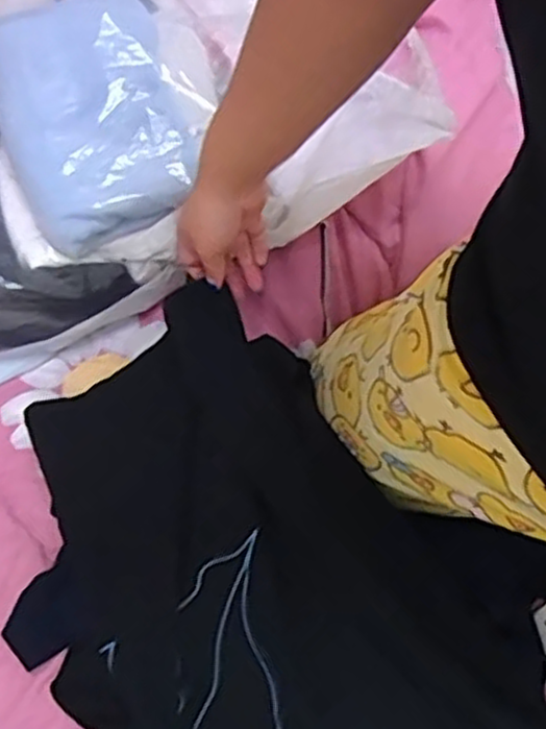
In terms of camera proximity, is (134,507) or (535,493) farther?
(134,507)

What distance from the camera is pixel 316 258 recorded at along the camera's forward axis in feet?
2.507

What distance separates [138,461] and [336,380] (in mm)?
177

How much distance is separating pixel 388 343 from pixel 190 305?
0.188 m

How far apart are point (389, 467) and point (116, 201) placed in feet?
0.996

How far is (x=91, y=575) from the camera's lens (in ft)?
1.960

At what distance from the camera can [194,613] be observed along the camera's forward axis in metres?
0.562

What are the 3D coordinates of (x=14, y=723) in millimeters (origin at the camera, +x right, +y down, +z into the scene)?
(-200, 275, 583)

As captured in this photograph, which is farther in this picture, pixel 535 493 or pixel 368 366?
pixel 368 366

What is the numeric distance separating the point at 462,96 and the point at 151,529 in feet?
1.720

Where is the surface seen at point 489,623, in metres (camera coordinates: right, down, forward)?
(0.156, 0.188, 0.581)

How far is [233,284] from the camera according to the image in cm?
65.7

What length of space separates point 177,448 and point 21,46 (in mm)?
375

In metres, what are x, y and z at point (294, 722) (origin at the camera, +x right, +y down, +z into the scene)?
(0.013, 0.251, 0.550)

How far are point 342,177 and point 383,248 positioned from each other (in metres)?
0.118

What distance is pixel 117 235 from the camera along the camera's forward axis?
63.9 centimetres

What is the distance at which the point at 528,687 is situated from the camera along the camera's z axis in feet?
1.962

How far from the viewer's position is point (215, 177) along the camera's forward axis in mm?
551

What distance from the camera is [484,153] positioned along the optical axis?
0.778 m

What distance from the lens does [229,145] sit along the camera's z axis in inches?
20.85
